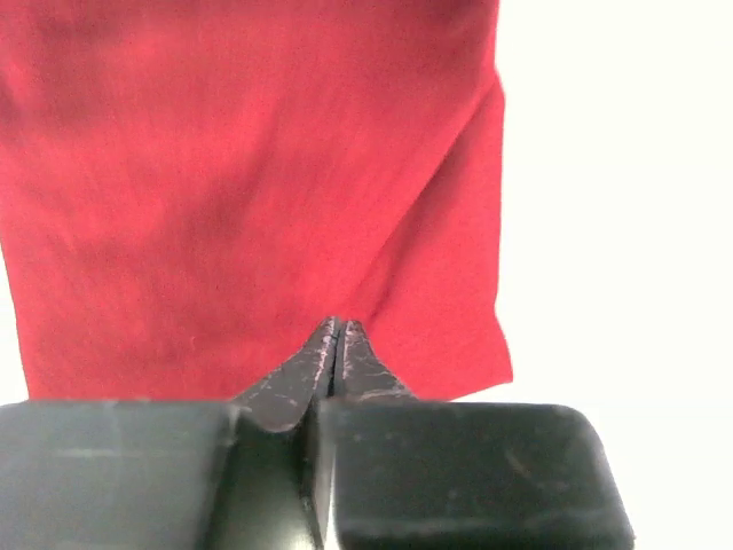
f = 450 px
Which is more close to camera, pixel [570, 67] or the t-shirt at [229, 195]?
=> t-shirt at [229, 195]
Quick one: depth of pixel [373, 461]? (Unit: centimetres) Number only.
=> 3.2
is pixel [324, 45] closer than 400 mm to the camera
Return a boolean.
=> true
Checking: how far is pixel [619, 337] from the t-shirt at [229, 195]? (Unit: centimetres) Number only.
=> 23.0
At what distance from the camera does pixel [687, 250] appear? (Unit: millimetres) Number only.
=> 256
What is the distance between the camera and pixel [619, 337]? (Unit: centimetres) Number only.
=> 26.2
